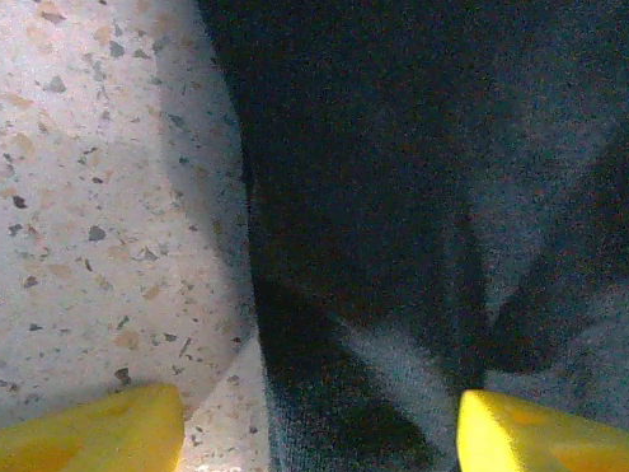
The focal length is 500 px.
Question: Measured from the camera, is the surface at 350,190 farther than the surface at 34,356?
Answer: yep

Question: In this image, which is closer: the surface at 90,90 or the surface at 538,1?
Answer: surface at 90,90

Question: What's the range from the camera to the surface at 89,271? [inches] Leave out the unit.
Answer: 3.4

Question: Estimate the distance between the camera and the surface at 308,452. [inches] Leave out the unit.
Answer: 4.1

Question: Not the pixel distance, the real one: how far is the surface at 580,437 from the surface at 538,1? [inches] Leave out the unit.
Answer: 3.8

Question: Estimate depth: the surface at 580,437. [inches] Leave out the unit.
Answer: 2.8

